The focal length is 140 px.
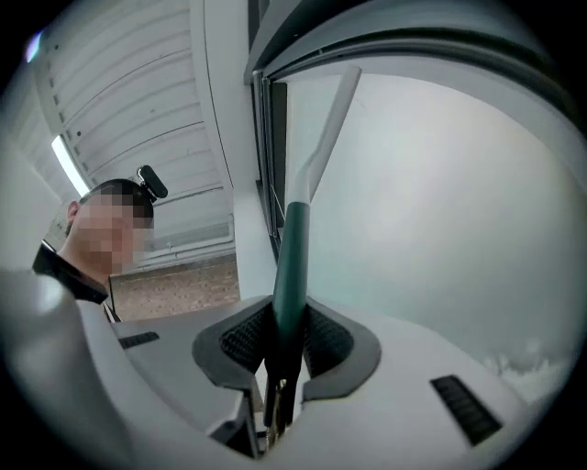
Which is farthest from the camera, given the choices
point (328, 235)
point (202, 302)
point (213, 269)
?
point (213, 269)

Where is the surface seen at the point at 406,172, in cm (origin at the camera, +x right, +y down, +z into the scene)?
(14.2, -7.4, 13.5)

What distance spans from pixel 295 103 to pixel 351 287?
555 mm

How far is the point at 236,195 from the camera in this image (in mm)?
1277

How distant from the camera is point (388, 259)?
191mm

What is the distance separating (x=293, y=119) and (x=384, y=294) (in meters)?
0.544

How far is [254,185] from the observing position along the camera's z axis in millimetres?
1369

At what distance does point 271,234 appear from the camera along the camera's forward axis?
3.044 feet

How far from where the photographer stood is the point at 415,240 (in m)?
0.143

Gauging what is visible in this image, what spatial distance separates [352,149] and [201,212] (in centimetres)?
209.1

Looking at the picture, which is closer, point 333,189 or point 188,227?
point 333,189

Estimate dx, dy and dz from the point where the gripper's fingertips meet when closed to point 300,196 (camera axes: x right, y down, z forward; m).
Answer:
(0.014, -0.083, 0.008)

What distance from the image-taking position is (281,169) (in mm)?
609

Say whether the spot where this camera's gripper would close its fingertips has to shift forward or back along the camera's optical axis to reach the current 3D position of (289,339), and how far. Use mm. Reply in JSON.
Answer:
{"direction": "back", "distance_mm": 28}

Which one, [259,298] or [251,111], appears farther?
[251,111]

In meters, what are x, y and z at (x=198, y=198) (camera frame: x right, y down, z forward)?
(-1.221, -0.435, 1.594)

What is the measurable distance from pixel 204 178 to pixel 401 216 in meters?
1.845

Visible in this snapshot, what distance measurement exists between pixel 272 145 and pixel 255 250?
0.637 meters

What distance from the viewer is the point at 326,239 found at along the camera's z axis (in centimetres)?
38.8

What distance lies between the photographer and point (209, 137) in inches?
38.21

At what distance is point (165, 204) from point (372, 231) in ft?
7.317

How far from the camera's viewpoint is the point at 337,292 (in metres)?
0.382

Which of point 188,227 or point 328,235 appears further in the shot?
point 188,227

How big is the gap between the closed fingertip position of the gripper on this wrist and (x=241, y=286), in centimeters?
74.6

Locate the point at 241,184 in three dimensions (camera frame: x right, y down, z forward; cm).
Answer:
(-53.4, -50.9, 138.5)

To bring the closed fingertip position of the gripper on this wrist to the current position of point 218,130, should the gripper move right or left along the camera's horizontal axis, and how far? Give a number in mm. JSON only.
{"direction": "left", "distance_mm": 610}

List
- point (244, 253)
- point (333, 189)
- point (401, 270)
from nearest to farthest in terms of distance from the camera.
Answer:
1. point (401, 270)
2. point (333, 189)
3. point (244, 253)
